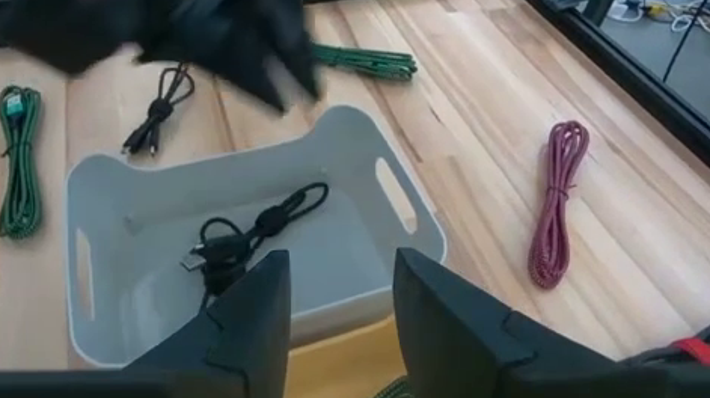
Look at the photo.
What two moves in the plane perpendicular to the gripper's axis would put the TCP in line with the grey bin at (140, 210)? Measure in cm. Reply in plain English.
You'd move 12.1 cm left and 7.9 cm down.
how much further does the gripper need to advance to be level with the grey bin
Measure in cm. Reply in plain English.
Around 21.5 cm forward.
